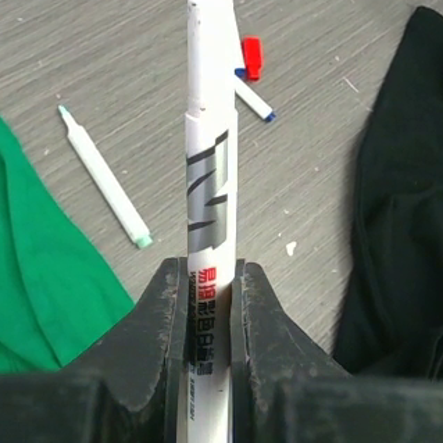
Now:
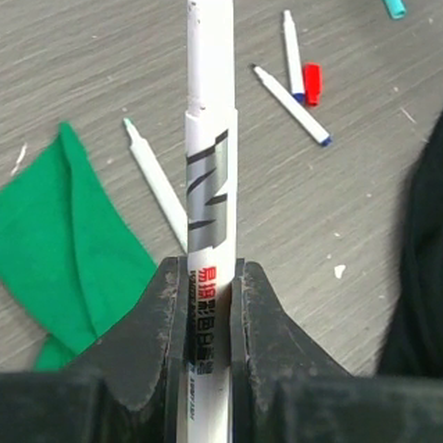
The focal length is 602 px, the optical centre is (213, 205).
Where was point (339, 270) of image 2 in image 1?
[291, 247]
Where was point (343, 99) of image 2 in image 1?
[285, 71]
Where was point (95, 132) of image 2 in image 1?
[28, 122]
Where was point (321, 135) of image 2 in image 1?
[264, 110]
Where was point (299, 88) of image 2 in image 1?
[239, 63]
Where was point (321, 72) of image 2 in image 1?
[261, 45]
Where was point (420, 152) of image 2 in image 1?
[364, 121]
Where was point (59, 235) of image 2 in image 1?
out of view
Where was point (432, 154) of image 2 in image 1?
[376, 123]
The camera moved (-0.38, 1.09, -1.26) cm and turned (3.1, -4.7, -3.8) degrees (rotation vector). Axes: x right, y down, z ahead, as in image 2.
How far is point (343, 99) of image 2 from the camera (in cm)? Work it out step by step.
Same point in image 1: (285, 71)
Lens distortion: small
Without the rotation = (285, 71) rotated by (-3.1, 4.7, 3.8) degrees = (342, 110)
Disparity in y = 110 - 99 = 11 px
Pixels from centre = 110 - 205 = -95 px
Depth = (focal length * move down - pixels from centre * move ahead) / disparity = (602 * 1.09 - (-95) * (-1.26)) / 11 = (656.18 - 119.7) / 11 = 536.48 / 11 = 48.8 cm
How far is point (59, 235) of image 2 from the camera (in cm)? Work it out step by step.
Same point in image 1: out of view, so can't triangulate
Estimated depth ~ 39.1 cm
